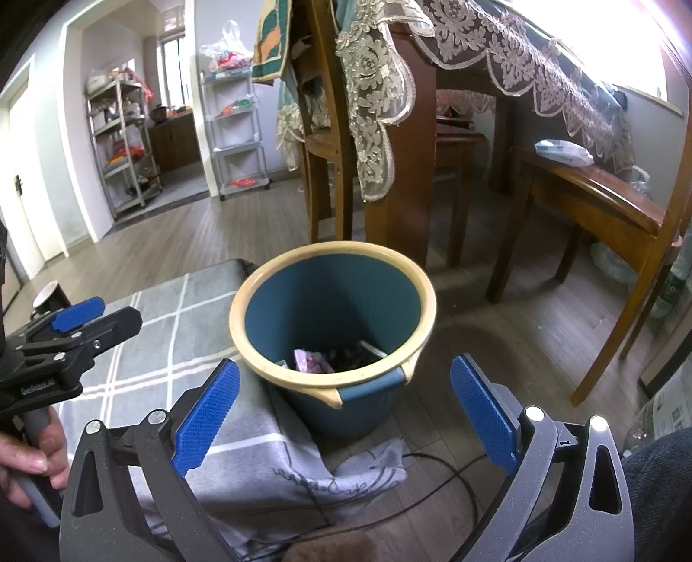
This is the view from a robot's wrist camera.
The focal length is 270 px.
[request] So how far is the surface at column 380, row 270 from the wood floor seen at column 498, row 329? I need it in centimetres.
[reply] 40.1
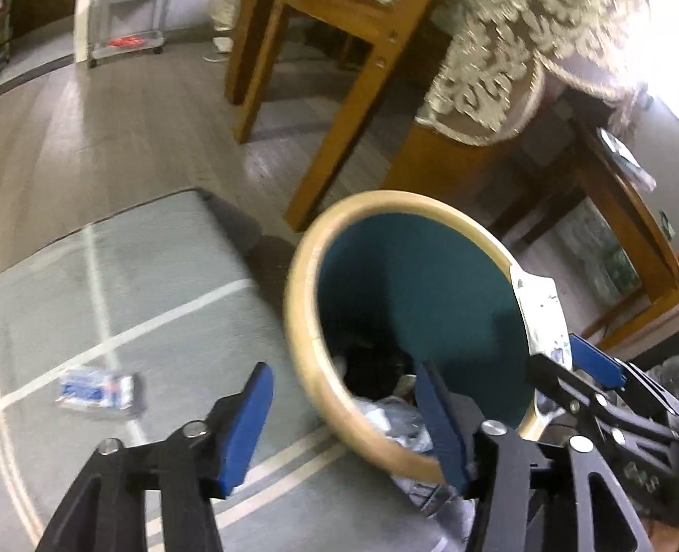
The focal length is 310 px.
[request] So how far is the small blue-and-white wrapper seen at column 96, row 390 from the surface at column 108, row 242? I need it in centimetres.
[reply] 11.9
